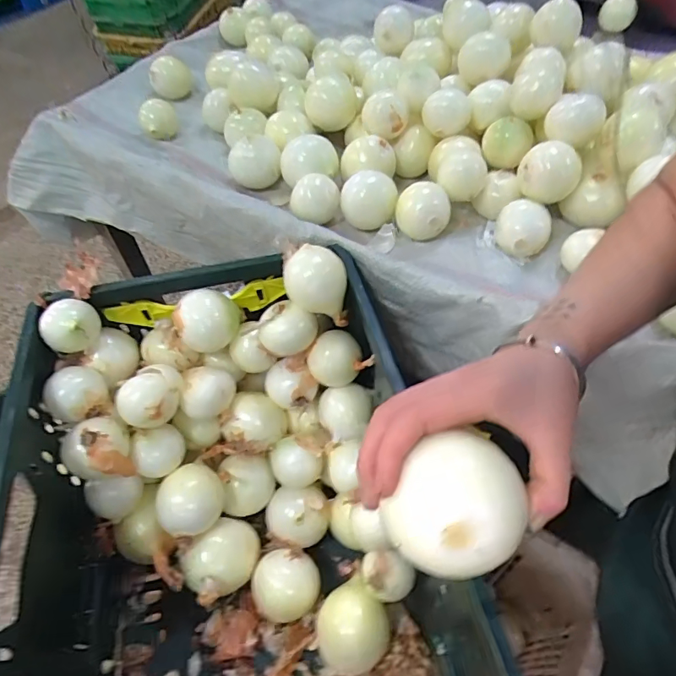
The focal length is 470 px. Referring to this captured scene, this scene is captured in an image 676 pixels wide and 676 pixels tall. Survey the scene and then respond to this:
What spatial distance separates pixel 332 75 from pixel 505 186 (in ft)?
1.08

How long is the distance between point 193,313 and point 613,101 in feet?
2.17

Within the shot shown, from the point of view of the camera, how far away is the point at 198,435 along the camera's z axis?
63.6cm

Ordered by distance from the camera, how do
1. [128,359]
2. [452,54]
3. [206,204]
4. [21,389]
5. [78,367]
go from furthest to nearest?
[452,54] → [206,204] → [128,359] → [78,367] → [21,389]

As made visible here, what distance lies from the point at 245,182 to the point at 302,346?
0.981 ft

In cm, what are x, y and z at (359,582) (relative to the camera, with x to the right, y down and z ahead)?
(2.6, 29.2, 56.2)

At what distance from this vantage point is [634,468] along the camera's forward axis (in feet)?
1.71

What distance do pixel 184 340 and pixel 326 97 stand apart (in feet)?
1.46

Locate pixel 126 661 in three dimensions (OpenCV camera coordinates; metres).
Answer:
(-0.258, 0.394, 0.575)

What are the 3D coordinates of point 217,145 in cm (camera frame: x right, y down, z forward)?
(-20.7, -33.0, 81.0)

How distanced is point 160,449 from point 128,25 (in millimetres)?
1789

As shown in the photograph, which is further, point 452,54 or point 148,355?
point 452,54

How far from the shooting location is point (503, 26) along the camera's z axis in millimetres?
721

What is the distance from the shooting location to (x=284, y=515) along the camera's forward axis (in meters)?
0.63

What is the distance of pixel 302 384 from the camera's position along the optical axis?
605mm

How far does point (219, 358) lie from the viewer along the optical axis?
643 mm

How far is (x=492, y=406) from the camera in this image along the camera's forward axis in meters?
0.26

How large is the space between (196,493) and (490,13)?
0.85 metres

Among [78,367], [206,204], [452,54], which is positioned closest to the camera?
[78,367]

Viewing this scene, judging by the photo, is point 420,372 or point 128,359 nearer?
point 128,359

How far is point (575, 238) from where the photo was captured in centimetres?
58.9

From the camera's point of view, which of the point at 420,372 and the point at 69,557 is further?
the point at 420,372

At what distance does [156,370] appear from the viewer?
1.861 ft
